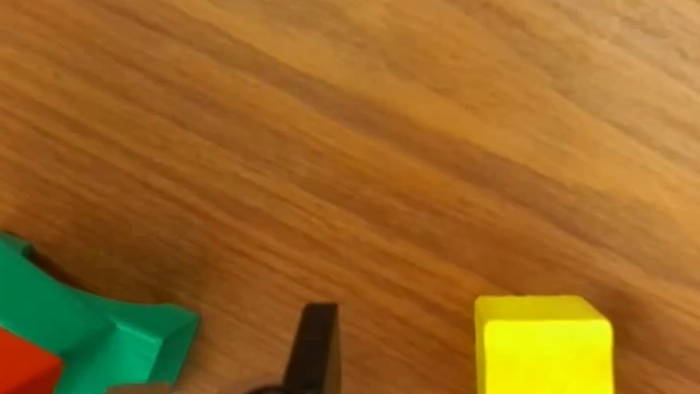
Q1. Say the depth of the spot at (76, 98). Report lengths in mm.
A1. 202

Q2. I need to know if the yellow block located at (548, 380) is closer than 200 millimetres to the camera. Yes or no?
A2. Yes.

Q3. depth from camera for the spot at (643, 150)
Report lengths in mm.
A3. 185

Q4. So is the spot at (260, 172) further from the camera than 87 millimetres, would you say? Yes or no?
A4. Yes.

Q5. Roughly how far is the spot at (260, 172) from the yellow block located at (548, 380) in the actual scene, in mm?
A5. 92

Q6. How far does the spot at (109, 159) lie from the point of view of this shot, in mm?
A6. 202

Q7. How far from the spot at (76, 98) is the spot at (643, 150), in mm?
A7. 150

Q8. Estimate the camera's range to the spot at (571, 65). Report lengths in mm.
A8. 186

